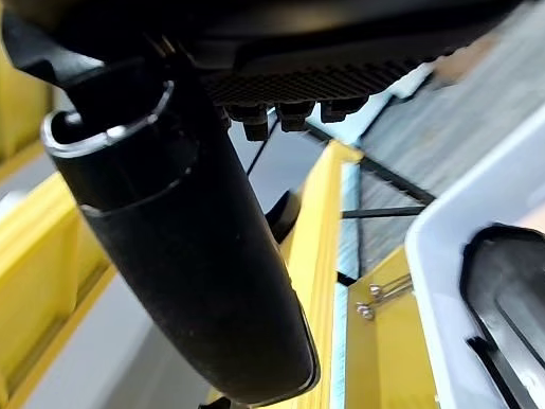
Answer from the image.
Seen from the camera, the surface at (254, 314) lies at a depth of 8 cm.
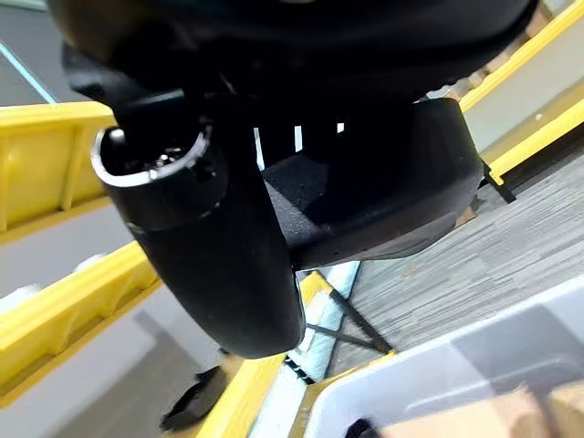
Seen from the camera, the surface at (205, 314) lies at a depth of 8 cm.
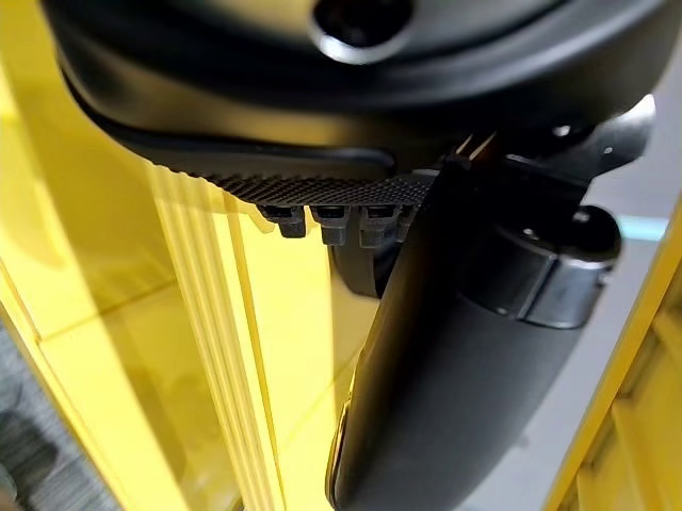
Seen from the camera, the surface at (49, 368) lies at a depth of 50 cm.
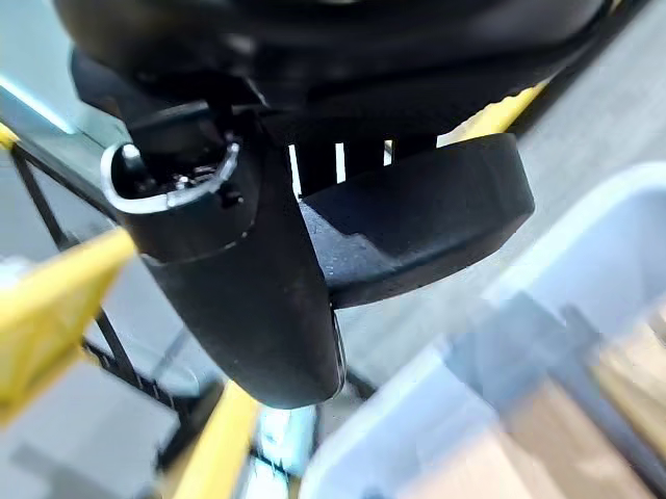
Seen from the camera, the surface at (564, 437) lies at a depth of 29 cm.
